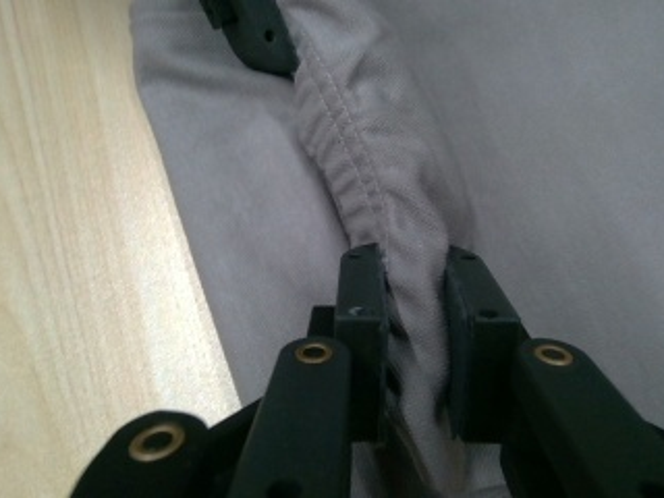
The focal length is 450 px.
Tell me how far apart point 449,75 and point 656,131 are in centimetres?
6.2

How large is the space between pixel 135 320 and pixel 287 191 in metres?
0.053

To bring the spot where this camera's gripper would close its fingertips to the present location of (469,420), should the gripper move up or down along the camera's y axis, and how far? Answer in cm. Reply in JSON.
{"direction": "down", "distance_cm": 2.3}

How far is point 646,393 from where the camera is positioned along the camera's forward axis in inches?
3.48

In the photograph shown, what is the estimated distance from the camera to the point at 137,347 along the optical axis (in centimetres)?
11.9

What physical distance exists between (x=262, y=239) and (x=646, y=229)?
94 mm

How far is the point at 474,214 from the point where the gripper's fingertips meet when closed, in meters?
0.025

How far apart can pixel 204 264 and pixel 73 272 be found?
1.83 inches

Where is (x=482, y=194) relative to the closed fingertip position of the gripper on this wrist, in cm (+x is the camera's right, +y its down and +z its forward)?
(2.3, -2.1, 0.5)

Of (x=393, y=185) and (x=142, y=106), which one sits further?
(x=142, y=106)

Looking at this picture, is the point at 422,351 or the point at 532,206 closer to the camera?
the point at 422,351

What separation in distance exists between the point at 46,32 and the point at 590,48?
0.186 metres

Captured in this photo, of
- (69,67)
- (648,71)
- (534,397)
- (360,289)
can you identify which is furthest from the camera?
(69,67)

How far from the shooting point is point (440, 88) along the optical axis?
0.450 feet

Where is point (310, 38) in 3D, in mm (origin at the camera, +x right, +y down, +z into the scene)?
(-5, -50, 108)

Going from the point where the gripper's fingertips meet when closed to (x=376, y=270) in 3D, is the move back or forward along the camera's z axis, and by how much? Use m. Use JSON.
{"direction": "back", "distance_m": 0.025}

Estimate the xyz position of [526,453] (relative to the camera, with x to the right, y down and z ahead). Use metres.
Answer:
(0.030, 0.031, 0.066)

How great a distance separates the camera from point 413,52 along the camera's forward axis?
146 millimetres

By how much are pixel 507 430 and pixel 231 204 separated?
7.7 centimetres

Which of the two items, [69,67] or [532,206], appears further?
[69,67]

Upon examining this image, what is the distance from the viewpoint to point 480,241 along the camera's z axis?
0.361 feet

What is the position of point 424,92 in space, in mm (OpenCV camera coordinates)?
(28, -48, 135)

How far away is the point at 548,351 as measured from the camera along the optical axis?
0.067 metres

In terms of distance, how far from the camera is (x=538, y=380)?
0.061 meters

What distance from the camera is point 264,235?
4.17 inches

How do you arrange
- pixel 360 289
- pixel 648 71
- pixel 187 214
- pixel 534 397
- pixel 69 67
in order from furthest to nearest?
pixel 69 67 → pixel 648 71 → pixel 187 214 → pixel 360 289 → pixel 534 397

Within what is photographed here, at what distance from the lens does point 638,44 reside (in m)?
0.141
